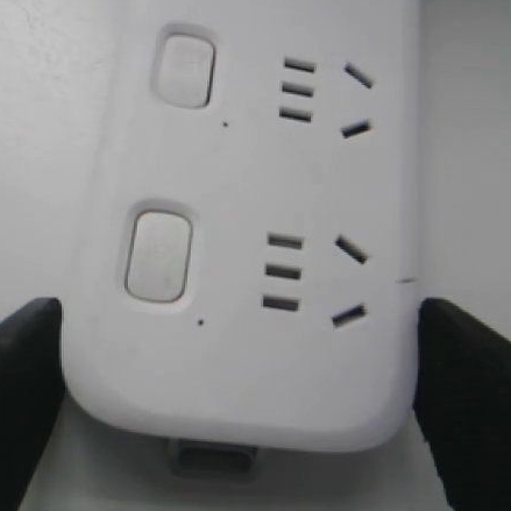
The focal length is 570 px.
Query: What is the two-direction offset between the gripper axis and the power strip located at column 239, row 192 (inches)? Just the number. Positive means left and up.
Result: 0.0, 1.4
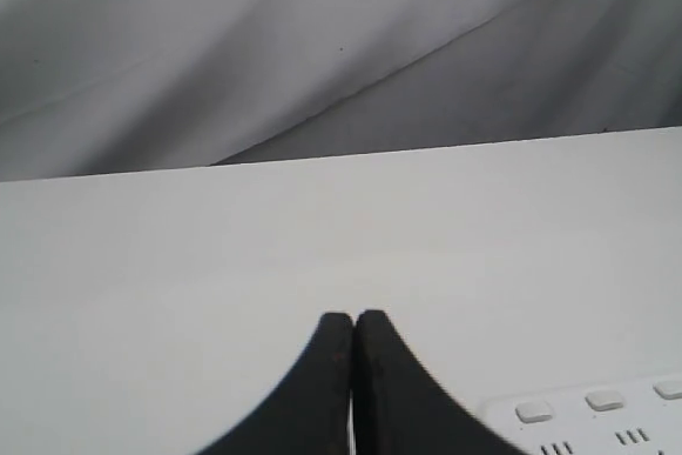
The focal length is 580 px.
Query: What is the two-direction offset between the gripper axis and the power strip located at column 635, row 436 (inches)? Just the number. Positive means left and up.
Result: -5.5, -5.2
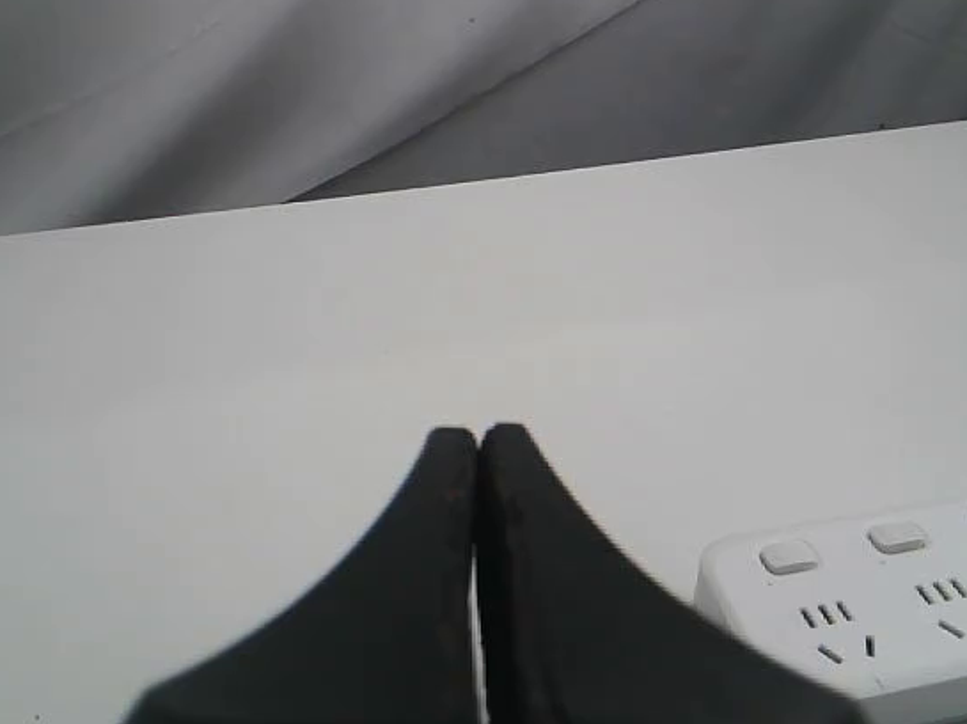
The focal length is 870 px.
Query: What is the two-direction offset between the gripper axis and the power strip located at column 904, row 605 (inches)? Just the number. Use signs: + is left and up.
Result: -5.4, -4.8
